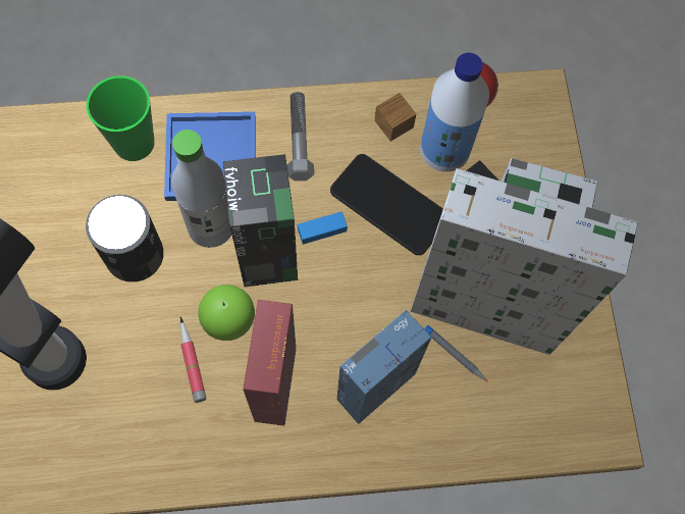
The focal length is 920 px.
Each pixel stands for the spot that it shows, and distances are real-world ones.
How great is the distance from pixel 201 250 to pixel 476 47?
4.257 feet

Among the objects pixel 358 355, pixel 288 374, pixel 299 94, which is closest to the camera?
pixel 358 355

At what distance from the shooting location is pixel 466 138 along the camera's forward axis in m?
1.128

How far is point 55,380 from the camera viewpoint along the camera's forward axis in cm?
106.9

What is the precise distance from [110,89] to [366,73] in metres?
1.149

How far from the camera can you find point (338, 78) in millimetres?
2208

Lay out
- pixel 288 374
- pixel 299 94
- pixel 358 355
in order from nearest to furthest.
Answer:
pixel 358 355, pixel 288 374, pixel 299 94

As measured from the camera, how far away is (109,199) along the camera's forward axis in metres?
1.067

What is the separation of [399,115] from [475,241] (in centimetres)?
35.9

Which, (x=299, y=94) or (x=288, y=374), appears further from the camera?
(x=299, y=94)

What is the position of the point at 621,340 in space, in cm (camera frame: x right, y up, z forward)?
(60.6, -18.1, 200.0)

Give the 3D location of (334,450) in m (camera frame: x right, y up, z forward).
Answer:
(-0.009, -0.228, 1.083)

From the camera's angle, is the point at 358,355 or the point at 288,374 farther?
the point at 288,374

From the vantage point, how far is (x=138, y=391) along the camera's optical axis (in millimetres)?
1101

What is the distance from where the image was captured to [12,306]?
2.487 ft

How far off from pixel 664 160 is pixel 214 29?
1121mm

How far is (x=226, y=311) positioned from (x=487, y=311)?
0.994 ft

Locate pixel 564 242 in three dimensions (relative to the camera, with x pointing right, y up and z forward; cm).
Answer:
(20.7, 1.4, 85.8)

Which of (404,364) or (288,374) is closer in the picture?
(404,364)

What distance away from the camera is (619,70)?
7.333 ft

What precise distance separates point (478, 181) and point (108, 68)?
60.66 inches

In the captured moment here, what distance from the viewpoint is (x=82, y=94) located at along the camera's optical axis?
217.5 cm

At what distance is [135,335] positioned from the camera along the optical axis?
1125 mm
